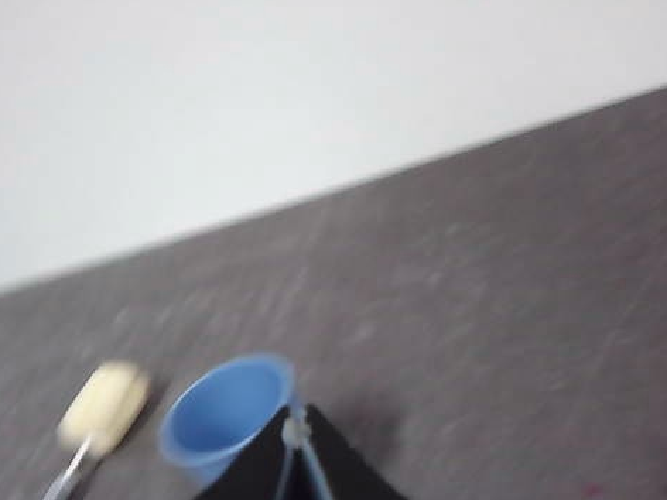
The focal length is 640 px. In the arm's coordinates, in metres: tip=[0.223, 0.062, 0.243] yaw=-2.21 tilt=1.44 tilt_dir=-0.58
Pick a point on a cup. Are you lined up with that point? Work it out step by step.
Cup: pixel (228, 406)
Where the gripper would land if lowered vertically: below the image
Offset right in the image ≈ -0.100 m
Offset up in the image ≈ 0.216 m
Image right, in the arm's axes = (cos(yaw), sin(yaw)) = (cos(-2.21), sin(-2.21)) = (-0.597, -0.803)
Image up, in the arm's axes = (-sin(yaw), cos(yaw)) = (0.803, -0.597)
Move = offset right * image right + offset up * image up = -0.100 * (-0.597, -0.803) + 0.216 * (0.803, -0.597) = (0.233, -0.049) m
Target = tip + move = (0.223, 0.062) + (0.233, -0.049) = (0.456, 0.013) m
Length of the move = sqrt(0.233^2 + (-0.049)^2) = 0.238 m
Lined up (within 0.02 m)? 0.238 >= 0.02, so no
